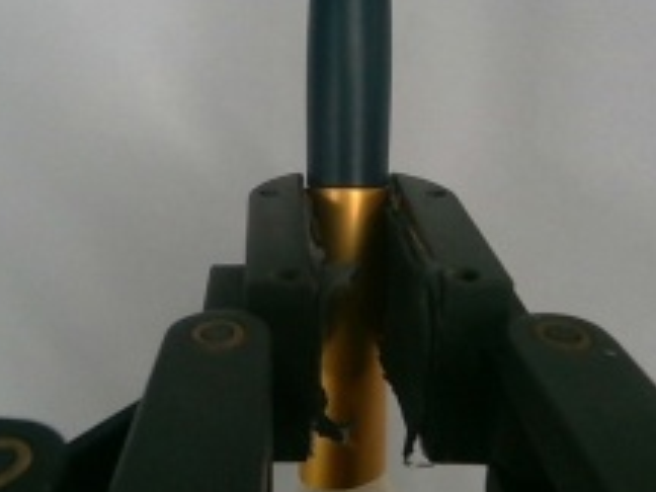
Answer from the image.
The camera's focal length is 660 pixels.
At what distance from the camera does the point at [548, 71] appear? 159 millimeters
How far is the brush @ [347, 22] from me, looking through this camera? 81 millimeters
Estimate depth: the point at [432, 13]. 160 millimeters
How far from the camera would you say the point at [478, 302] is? 71 millimeters
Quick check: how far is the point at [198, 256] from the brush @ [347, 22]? 95 millimeters
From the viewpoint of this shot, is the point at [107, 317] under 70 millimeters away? no
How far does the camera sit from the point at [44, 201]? 166 millimeters
